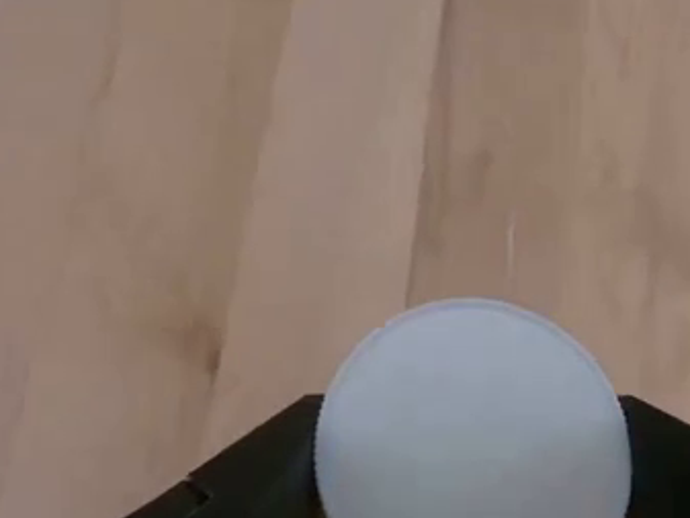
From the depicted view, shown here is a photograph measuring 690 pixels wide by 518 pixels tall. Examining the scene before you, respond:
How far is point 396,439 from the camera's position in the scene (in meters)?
0.09

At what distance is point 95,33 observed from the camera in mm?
191

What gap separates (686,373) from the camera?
159 mm

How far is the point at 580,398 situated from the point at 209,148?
124mm

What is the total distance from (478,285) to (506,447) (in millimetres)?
86

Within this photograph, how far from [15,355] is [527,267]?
0.412ft

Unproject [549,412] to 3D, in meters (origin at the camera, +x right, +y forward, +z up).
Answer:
(0.027, 0.085, -0.020)

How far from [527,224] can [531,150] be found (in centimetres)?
2.1

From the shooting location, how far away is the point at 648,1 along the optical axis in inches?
7.62

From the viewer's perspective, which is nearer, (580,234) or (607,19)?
(580,234)

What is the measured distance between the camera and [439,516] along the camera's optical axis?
0.270ft

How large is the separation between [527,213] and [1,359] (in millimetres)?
133

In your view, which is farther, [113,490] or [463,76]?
[463,76]

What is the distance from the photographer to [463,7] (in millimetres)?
193

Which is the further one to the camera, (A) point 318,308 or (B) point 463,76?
(B) point 463,76

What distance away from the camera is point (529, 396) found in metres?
0.09

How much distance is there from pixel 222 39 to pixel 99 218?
59mm

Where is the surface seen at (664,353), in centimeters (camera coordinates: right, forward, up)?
(8.1, 16.0, -2.4)

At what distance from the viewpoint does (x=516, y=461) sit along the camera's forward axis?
8.4 cm

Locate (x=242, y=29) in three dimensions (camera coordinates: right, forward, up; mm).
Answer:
(-27, 191, 62)

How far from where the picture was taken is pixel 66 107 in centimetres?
18.4
